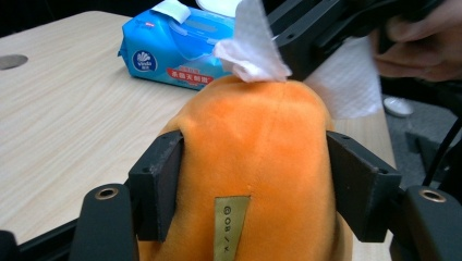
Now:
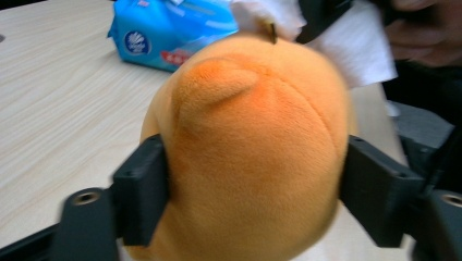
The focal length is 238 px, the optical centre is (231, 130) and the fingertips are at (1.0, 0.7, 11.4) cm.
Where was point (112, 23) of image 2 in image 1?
[122, 43]
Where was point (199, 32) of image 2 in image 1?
[201, 49]
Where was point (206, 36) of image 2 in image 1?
[207, 53]
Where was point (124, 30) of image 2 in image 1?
[133, 50]
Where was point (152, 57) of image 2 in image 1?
[158, 73]
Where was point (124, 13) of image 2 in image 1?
[132, 34]
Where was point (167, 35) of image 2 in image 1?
[171, 54]
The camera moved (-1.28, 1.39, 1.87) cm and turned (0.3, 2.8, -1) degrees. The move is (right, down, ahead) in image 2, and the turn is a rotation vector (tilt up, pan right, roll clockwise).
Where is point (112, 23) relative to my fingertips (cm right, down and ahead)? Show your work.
Same point in image 1: (122, 43)
Lens distortion: small, but the point shifts too little to triangulate reliably
Depth by eye ~ 27.1 cm
Right of the camera ~ -13.6 cm
Down from the camera ~ -12.4 cm
From the fingertips = (right, down, depth) - fingertips = (-13.6, -12.4, 27.1) - (1.0, 0.7, 11.4) = (-14.6, -13.1, 15.7) cm
Between the fingers? no
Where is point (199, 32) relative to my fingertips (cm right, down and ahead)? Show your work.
Same point in image 1: (201, 49)
Lens distortion: small, but the point shifts too little to triangulate reliably
Depth by eye ~ 26.0 cm
Right of the camera ~ -3.4 cm
Down from the camera ~ -10.9 cm
From the fingertips = (right, down, depth) - fingertips = (-3.4, -10.9, 26.0) - (1.0, 0.7, 11.4) = (-4.4, -11.6, 14.6) cm
Between the fingers? no
